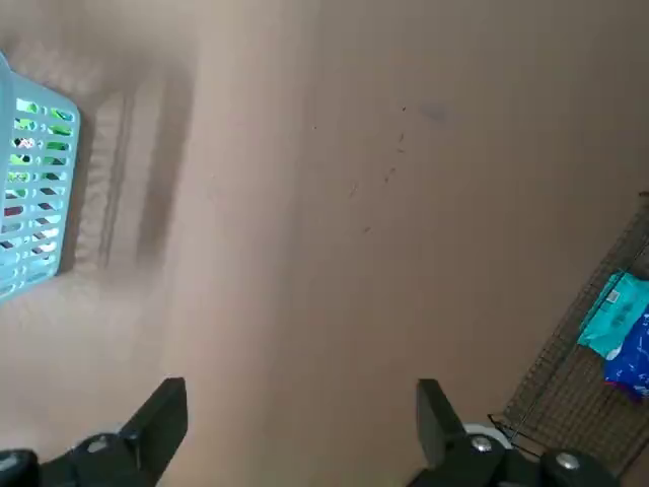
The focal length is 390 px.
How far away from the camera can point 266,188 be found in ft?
1.79

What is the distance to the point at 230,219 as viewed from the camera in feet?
1.81

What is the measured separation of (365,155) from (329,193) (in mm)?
72

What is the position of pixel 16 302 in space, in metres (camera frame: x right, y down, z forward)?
(-0.451, 0.084, 0.568)

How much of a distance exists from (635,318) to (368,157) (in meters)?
0.42

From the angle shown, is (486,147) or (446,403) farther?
(486,147)

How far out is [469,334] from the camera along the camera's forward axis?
1.917 feet

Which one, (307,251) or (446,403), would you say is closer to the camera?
(446,403)

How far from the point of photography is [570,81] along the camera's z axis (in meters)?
0.53

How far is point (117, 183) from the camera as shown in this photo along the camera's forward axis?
542mm

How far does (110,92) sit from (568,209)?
2.147 ft

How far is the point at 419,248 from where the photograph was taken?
22.13 inches

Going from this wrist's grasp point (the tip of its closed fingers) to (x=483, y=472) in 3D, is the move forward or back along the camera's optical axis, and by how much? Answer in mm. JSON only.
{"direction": "back", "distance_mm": 70}

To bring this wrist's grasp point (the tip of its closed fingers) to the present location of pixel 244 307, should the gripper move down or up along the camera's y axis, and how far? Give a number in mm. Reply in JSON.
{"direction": "down", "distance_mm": 37}

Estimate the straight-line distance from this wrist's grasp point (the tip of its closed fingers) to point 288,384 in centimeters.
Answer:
46.8

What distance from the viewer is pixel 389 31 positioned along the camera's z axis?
514 mm

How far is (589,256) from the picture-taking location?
1.862ft

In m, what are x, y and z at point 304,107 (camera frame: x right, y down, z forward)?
(-0.029, -0.186, 0.528)

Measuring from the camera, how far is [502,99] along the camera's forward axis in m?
0.53

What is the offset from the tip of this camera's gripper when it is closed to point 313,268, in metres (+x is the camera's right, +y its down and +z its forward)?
(-0.009, -0.021, 0.409)

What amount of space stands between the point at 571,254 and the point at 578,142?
0.16 metres

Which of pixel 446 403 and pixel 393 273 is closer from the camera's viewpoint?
pixel 446 403

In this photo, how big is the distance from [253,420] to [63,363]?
0.976ft

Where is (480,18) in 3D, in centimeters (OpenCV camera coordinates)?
(20.3, -29.8, 51.2)
